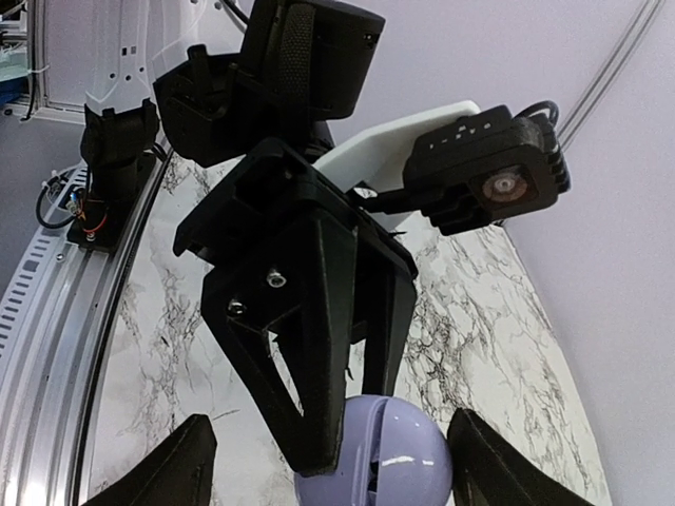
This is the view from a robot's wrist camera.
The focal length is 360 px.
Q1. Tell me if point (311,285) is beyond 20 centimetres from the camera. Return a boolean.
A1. False

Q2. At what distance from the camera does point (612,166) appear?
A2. 53.8 centimetres.

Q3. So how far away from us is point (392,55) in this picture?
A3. 53.9 centimetres.

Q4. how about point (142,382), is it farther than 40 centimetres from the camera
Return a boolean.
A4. False

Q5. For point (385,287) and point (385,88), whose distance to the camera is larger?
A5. Point (385,88).

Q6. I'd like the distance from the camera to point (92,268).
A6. 35.5 centimetres.

